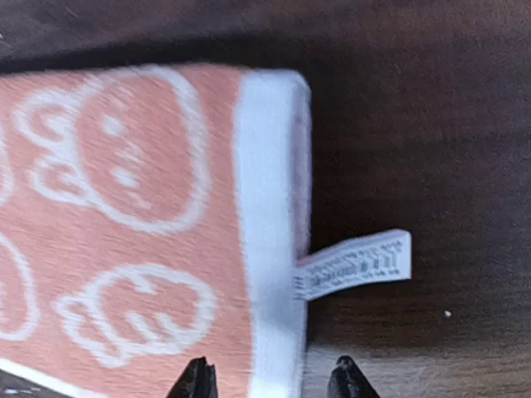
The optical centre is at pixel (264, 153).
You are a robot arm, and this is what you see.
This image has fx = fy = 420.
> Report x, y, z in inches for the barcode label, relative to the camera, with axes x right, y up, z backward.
(1.3, -1.1, -4.4)
